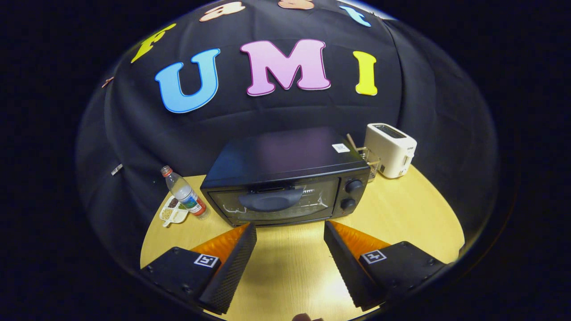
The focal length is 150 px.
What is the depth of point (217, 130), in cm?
61.3
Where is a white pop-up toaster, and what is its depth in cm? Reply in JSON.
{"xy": [391, 149], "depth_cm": 38.4}
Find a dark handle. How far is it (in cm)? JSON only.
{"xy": [272, 199], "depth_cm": 22.8}
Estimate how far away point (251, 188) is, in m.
0.228
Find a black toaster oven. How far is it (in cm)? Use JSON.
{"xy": [285, 176], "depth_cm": 22.9}
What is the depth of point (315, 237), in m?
0.299
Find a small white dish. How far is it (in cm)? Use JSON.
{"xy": [173, 214], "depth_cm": 36.4}
